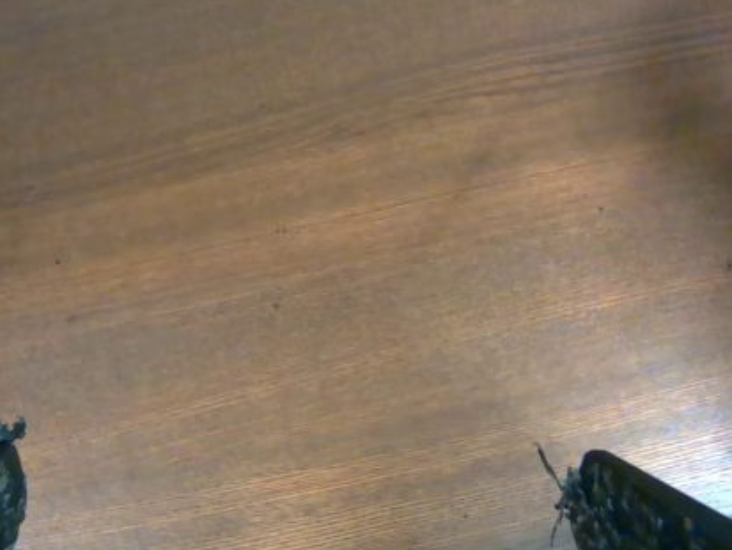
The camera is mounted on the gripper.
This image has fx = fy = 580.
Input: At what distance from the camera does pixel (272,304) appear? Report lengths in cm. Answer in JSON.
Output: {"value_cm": 39.7}
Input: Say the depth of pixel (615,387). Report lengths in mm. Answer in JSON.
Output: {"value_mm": 397}
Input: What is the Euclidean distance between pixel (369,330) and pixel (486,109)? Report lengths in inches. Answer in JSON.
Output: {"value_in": 7.7}
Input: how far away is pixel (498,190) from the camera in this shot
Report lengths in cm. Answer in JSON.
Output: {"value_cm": 43.1}
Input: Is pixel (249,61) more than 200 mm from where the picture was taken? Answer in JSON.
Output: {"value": true}
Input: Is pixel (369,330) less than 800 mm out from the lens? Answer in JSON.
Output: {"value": true}
